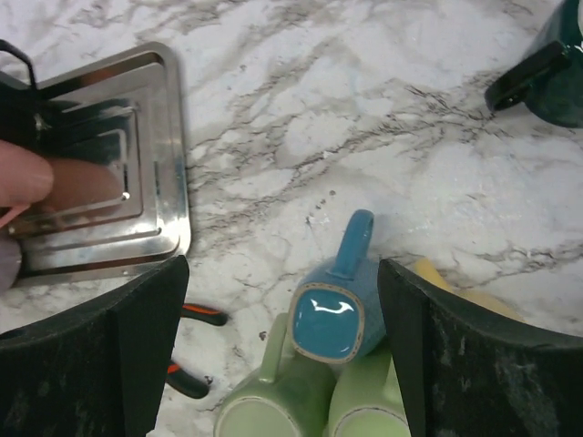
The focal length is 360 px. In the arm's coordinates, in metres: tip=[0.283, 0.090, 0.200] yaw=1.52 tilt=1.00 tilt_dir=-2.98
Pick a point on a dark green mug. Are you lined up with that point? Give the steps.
Dark green mug: at (545, 81)
Where the gripper would land if lowered vertically: (334, 261)
Error right in the image ≈ 0.143 m
Error up in the image ≈ 0.121 m
Image right, in the arm's axes = (cos(yaw), sin(yaw)) = (cos(1.52), sin(1.52)) = (0.051, 0.999)
Image up, in the arm's axes = (-sin(yaw), cos(yaw)) = (-0.999, 0.051)
Move = error right · image right + error up · image up = 0.143 · (0.051, 0.999) + 0.121 · (-0.999, 0.051) = (-0.114, 0.149) m
New position = tip + move = (0.283, 0.090) + (-0.114, 0.149) = (0.169, 0.239) m
Distance to move = √((-0.114)² + 0.149²) = 0.188 m
Lined up (within 0.02 m)? 0.188 ≥ 0.02, so no
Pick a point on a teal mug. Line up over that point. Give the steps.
Teal mug: at (337, 327)
Where the gripper would land if lowered vertically: (334, 261)
Error right in the image ≈ 0.005 m
Error up in the image ≈ -0.041 m
Image right, in the arm's axes = (cos(yaw), sin(yaw)) = (cos(1.52), sin(1.52)) = (0.051, 0.999)
Image up, in the arm's axes = (-sin(yaw), cos(yaw)) = (-0.999, 0.051)
Move = error right · image right + error up · image up = 0.005 · (0.051, 0.999) + (-0.041) · (-0.999, 0.051) = (0.041, 0.003) m
New position = tip + move = (0.283, 0.090) + (0.041, 0.003) = (0.324, 0.093) m
Distance to move = √(0.041² + 0.003²) = 0.041 m
Lined up before the move (within 0.02 m)? 0.041 ≥ 0.02, so no
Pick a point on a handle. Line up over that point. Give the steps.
Handle: at (355, 243)
Where the gripper would land if lowered vertically: (334, 261)
Error right in the image ≈ 0.013 m
Error up in the image ≈ 0.013 m
Image right, in the arm's axes = (cos(yaw), sin(yaw)) = (cos(1.52), sin(1.52)) = (0.051, 0.999)
Image up, in the arm's axes = (-sin(yaw), cos(yaw)) = (-0.999, 0.051)
Move = error right · image right + error up · image up = 0.013 · (0.051, 0.999) + 0.013 · (-0.999, 0.051) = (-0.012, 0.014) m
New position = tip + move = (0.283, 0.090) + (-0.012, 0.014) = (0.271, 0.104) m
Distance to move = √((-0.012)² + 0.014²) = 0.018 m
Lined up before the move (within 0.02 m)? 0.018 < 0.02, so yes
